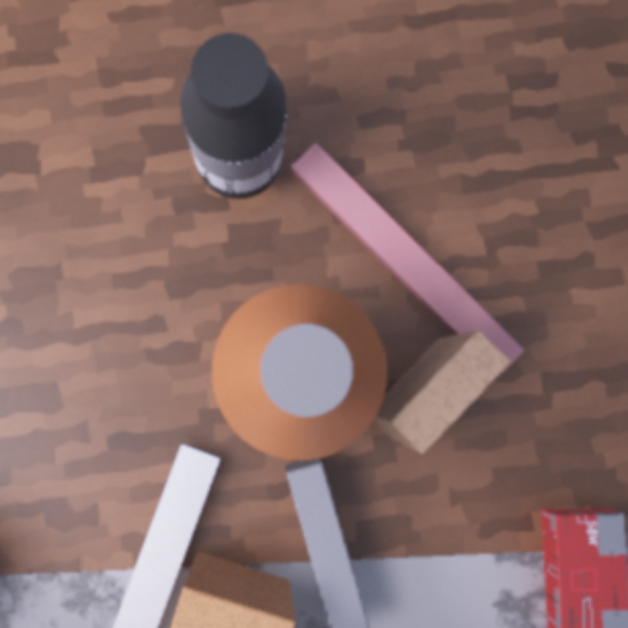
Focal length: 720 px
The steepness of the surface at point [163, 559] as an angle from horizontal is 0°.
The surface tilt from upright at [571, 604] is 88°.
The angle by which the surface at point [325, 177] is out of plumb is 90°.
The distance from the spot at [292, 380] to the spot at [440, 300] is 6.5 inches.
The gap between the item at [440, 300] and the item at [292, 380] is 1.7 inches.
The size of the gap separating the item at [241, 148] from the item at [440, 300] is 0.2 inches.
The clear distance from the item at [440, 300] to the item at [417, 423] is 0.3 inches.
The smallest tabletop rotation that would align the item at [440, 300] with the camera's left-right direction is 45°.
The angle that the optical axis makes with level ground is 84°.
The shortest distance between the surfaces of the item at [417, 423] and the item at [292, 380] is 0.4 inches.
